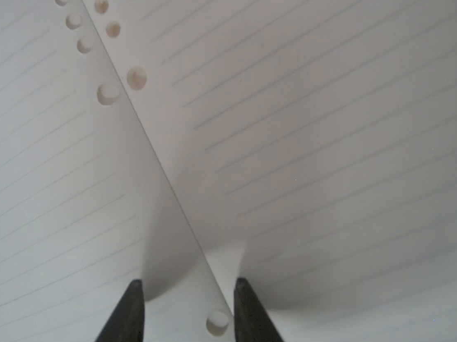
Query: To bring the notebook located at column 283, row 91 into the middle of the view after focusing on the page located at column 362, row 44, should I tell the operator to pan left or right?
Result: left
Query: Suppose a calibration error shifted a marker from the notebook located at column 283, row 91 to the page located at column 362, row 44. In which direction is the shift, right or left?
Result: right
